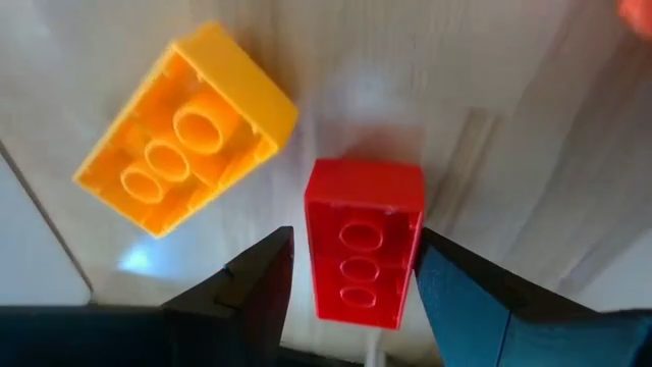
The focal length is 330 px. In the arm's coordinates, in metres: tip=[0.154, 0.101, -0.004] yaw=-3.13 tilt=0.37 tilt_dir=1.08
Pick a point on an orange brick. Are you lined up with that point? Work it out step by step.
Orange brick: at (188, 127)
Spot straight below the gripper: (359, 243)
Offset right in the image ≈ -0.043 m
Offset up in the image ≈ 0.045 m
Image right, in the arm's axes = (cos(yaw), sin(yaw)) = (cos(-3.13), sin(-3.13)) = (-1.000, -0.012)
Image up, in the arm's axes = (-sin(yaw), cos(yaw)) = (0.012, -1.000)
Move = offset right · image right + offset up · image up = -0.043 · (-1.000, -0.012) + 0.045 · (0.012, -1.000) = (0.044, -0.044) m
New position = tip + move = (0.154, 0.101) + (0.044, -0.044) = (0.198, 0.057) m
Distance to move = √(0.044² + (-0.044)²) = 0.062 m
Lined up (within 0.02 m)? 0.062 ≥ 0.02, so no
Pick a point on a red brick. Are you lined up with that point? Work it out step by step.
Red brick: at (362, 250)
Spot straight below the gripper: (359, 243)
Offset right in the image ≈ 0.001 m
Offset up in the image ≈ 0.010 m (measured parallel to the ground, though from here the point appears below the landing spot)
Image right, in the arm's axes = (cos(yaw), sin(yaw)) = (cos(-3.13), sin(-3.13)) = (-1.000, -0.012)
Image up, in the arm's axes = (-sin(yaw), cos(yaw)) = (0.012, -1.000)
Move = offset right · image right + offset up · image up = 0.001 · (-1.000, -0.012) + 0.010 · (0.012, -1.000) = (-0.001, -0.010) m
New position = tip + move = (0.154, 0.101) + (-0.001, -0.010) = (0.153, 0.091) m
Distance to move = √((-0.001)² + (-0.010)²) = 0.010 m
Lined up (within 0.02 m)? 0.010 < 0.02, so yes
